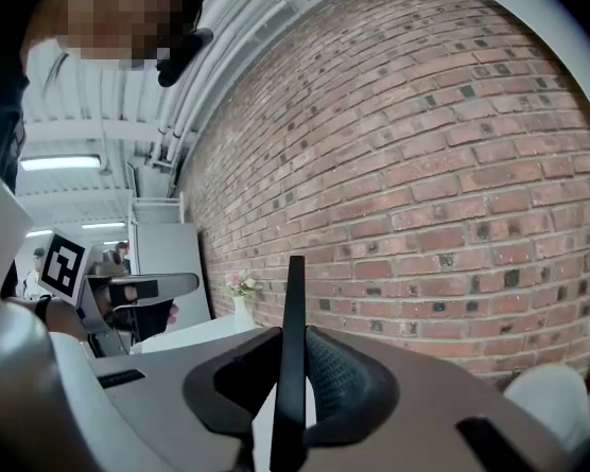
(1) the depth at the point at 189,228? Use inches. Digits only.
Solution: 50.0
(2) The point at 158,331 and the point at 404,347: distance? Use inches. Digits only.
Solution: 22.8
(3) I want to know how far the point at 304,176 is from the camera. Use inches. Digits only.
Solution: 23.1
